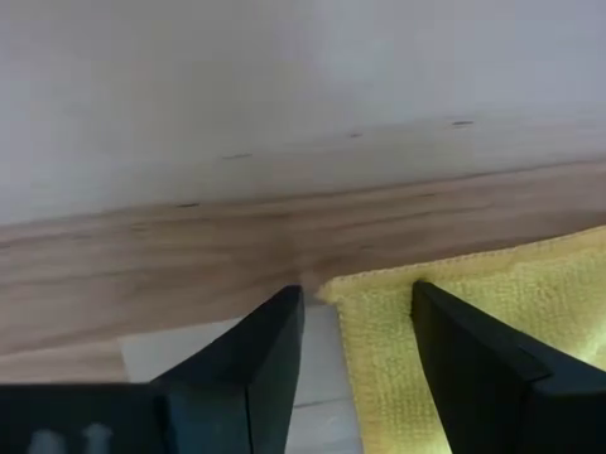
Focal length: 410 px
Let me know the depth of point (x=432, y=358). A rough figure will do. 9 centimetres.
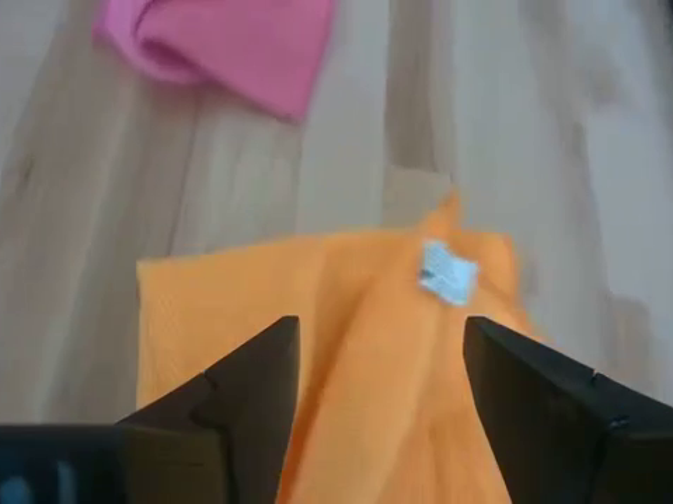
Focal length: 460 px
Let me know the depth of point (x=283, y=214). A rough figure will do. 22 centimetres.
